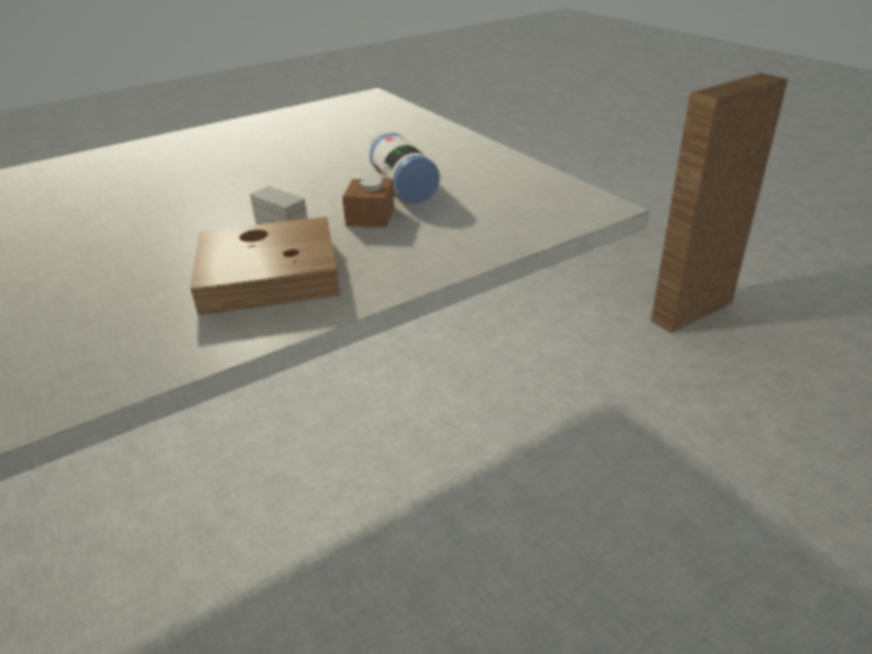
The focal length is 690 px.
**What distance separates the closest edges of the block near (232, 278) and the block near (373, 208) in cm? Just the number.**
4.5

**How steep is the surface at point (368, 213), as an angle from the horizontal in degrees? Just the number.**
90

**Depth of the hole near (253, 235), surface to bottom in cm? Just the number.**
1.2

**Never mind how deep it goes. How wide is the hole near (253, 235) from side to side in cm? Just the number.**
3.8

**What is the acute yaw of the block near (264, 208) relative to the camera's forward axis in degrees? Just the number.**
49

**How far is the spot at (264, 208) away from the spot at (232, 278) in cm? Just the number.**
20.5

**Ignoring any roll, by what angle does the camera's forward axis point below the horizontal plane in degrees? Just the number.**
35

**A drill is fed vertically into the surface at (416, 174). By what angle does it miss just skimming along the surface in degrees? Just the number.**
0

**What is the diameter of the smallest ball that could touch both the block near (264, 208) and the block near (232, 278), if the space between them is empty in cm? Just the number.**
3.0

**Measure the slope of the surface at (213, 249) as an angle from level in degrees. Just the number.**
0

